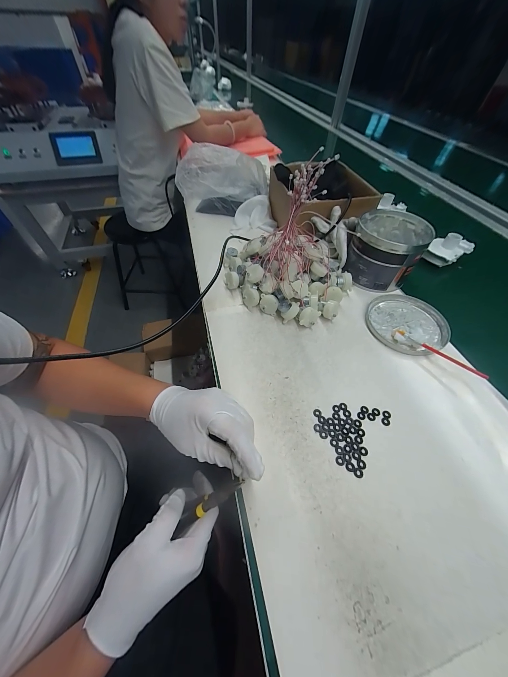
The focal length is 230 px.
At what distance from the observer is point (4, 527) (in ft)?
0.719

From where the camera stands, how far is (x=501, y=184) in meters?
1.107

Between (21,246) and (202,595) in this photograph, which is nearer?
(202,595)

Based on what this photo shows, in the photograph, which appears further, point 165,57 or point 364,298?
point 165,57

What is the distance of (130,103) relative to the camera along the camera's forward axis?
752mm

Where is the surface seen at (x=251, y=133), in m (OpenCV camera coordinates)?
(-0.011, -0.824, 0.936)

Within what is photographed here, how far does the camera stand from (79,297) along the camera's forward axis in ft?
5.014

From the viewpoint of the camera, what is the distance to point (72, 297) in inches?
60.65

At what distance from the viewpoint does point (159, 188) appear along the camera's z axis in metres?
0.909

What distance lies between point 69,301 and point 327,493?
1872 millimetres

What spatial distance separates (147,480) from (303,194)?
0.507 meters

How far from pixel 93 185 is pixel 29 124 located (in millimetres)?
291

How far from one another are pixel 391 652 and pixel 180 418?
0.871 ft

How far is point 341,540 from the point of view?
0.766ft

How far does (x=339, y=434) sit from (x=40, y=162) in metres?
1.593

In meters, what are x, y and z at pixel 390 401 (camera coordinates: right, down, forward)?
(0.189, 0.087, 0.323)

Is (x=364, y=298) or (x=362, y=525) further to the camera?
(x=364, y=298)

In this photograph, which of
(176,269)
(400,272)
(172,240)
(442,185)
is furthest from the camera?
(176,269)

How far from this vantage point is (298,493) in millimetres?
257

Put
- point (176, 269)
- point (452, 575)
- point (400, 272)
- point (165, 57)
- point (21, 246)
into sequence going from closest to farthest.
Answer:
point (452, 575)
point (400, 272)
point (165, 57)
point (176, 269)
point (21, 246)

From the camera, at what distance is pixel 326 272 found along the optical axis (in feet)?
1.403

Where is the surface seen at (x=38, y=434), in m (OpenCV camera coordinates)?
(-0.267, 0.119, 0.288)

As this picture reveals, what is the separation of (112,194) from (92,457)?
132.7 centimetres
